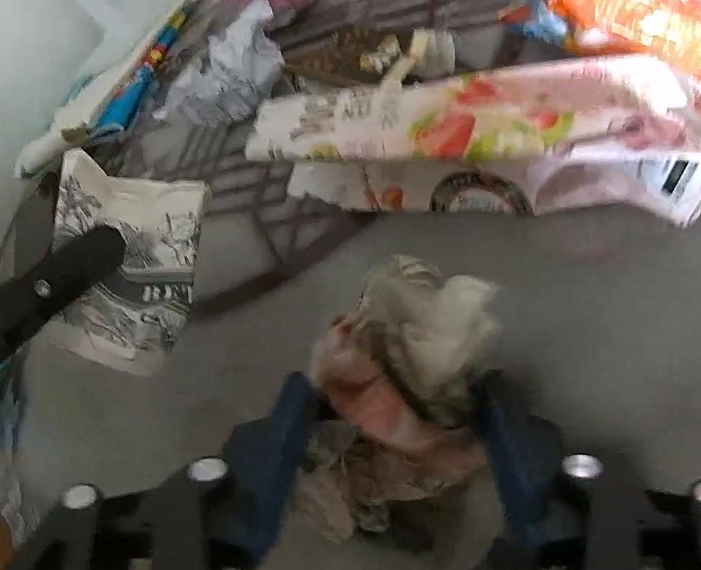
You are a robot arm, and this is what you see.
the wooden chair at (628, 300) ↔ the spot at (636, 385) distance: Not in frame.
orange snack bag pixel: (662, 13)
torn strawberry-print box position in the image: (471, 130)
